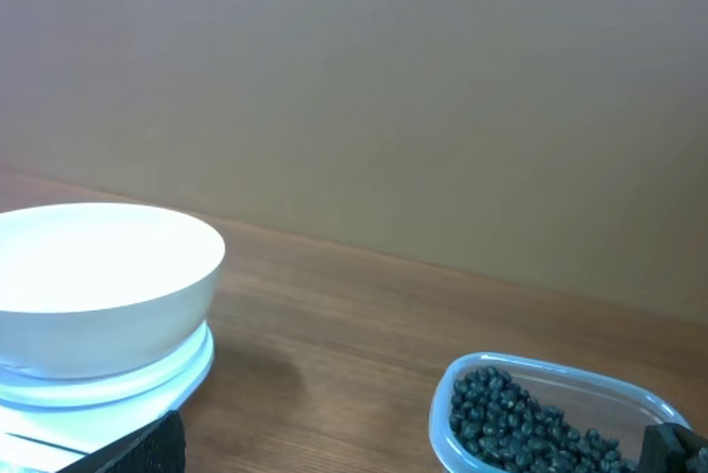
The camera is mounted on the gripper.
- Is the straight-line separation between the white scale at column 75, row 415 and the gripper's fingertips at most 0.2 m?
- no
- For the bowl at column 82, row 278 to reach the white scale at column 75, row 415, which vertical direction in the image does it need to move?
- down
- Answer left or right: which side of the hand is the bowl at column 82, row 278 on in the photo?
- left
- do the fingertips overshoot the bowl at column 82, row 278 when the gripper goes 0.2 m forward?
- no
